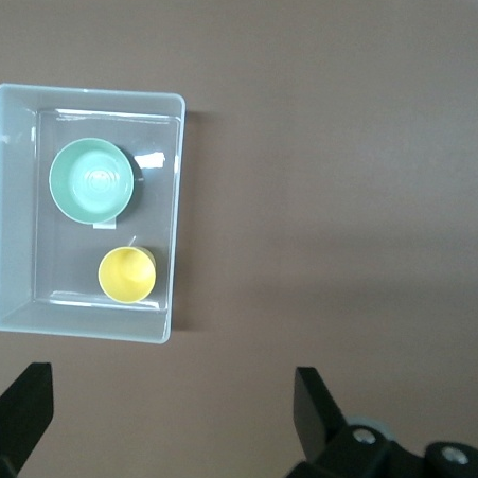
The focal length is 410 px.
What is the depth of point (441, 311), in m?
0.629
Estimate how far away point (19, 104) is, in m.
0.567
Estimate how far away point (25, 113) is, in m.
0.590
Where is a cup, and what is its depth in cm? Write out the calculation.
Location: (127, 272)
Edges: (127, 246), (127, 303)
Apparent size = 303 − 246 = 57 px
Real size ≈ 7.8 cm
Depth = focal length × real size ÷ apparent size = 410 × 7.8 ÷ 57 = 56.1 cm
